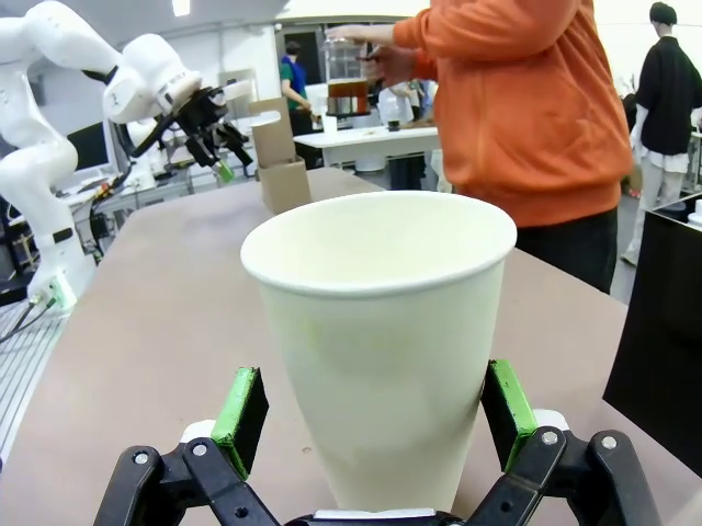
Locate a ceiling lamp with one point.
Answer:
(183,8)

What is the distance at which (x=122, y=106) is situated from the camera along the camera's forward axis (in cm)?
61.2

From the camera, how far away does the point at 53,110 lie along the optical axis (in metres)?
4.724

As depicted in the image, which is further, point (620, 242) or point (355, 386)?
point (620, 242)

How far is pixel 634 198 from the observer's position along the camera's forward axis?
144.01 inches

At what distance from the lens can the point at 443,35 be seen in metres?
0.516

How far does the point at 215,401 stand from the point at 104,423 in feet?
0.337

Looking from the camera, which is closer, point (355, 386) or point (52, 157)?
point (355, 386)

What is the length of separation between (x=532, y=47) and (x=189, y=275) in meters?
0.582

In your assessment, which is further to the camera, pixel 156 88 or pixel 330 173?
pixel 330 173

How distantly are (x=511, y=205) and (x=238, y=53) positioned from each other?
6.438 meters

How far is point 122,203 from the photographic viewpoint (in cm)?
204.1

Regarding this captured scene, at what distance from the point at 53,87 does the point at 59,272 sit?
6.284m

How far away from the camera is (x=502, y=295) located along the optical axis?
1.291ft

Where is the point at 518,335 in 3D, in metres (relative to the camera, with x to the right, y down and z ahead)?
(0.147, 0.057, 0.330)

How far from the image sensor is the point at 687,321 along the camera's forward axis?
0.168m

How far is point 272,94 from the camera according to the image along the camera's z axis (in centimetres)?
609.2

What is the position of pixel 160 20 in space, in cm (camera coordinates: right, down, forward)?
(-260.6, -343.3, 426.3)
